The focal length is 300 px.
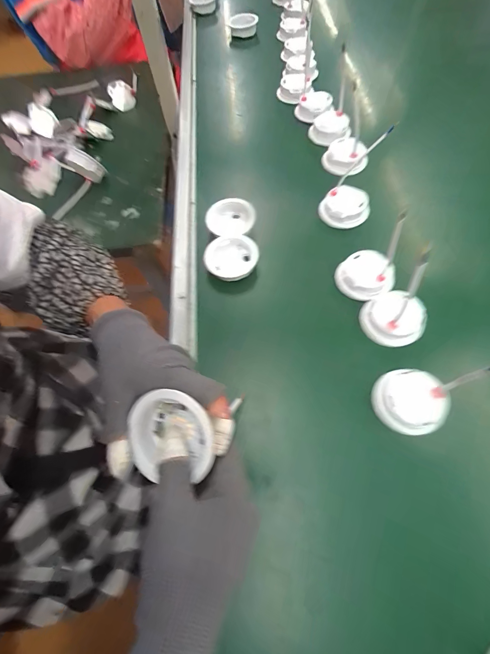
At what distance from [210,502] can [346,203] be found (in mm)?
440

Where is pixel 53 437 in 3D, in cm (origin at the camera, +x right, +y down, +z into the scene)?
(-22.4, 12.9, 35.6)

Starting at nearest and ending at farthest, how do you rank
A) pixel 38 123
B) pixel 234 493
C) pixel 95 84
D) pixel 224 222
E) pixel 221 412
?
1. pixel 234 493
2. pixel 221 412
3. pixel 224 222
4. pixel 38 123
5. pixel 95 84

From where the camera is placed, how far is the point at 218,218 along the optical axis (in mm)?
486

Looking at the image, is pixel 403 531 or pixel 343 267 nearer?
pixel 343 267

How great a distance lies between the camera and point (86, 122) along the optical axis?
2.055 feet

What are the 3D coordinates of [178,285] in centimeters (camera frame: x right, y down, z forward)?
(-9.6, -5.9, 43.4)

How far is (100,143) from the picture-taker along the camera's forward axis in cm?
62.7

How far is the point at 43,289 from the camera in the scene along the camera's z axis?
0.317 meters

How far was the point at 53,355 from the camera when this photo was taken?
418 millimetres

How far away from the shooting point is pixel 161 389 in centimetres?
22.9

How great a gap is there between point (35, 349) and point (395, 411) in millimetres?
459

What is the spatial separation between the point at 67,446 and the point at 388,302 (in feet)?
1.399

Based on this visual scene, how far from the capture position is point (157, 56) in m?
0.516

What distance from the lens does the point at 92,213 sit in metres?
0.552

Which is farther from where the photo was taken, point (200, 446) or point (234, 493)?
point (200, 446)

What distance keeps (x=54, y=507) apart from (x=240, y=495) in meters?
0.259

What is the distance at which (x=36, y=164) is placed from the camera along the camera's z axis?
1.854 ft

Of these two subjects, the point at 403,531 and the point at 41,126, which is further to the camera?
the point at 41,126

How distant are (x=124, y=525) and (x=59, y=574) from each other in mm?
78

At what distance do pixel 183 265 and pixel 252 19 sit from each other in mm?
716

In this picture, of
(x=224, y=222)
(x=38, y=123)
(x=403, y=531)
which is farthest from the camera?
(x=38, y=123)

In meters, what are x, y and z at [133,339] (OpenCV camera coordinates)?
(-0.095, 0.010, 0.259)
